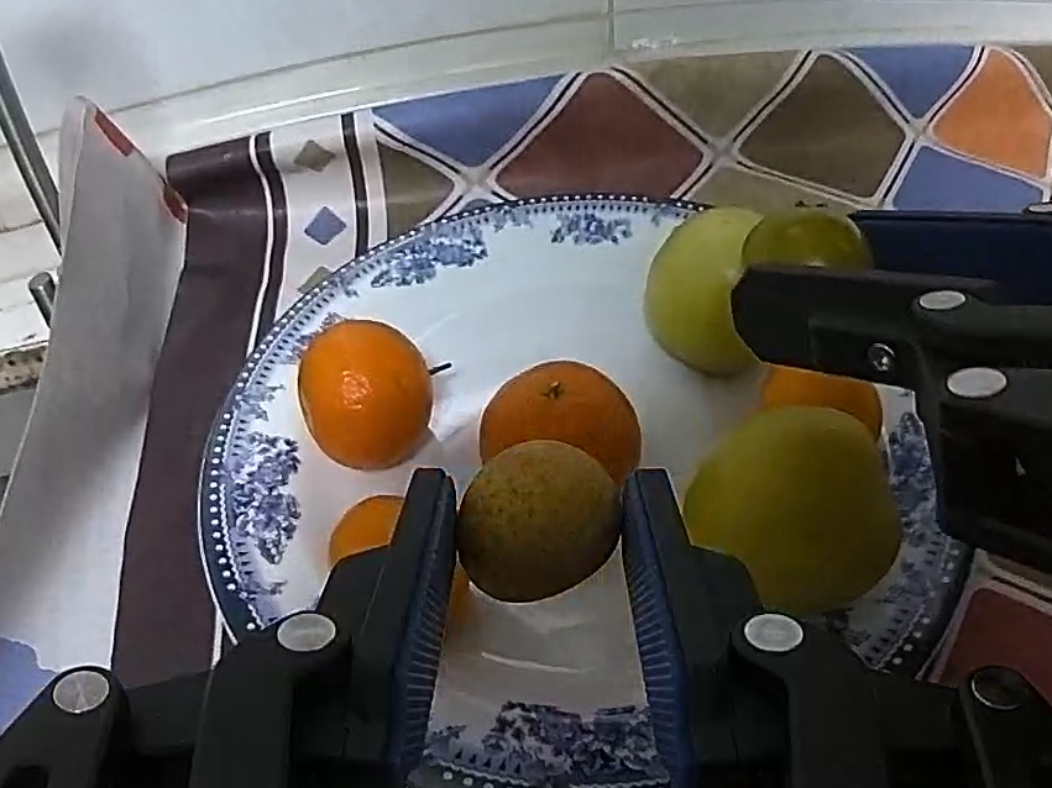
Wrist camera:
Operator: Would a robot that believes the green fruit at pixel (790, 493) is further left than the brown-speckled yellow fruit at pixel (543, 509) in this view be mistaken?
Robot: Yes
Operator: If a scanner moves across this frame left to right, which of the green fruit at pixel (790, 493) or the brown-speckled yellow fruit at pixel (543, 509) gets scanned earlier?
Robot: The brown-speckled yellow fruit
